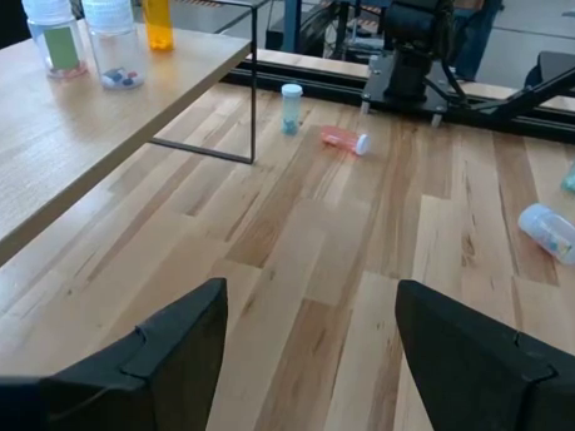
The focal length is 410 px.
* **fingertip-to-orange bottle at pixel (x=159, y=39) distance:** 34.6 centimetres
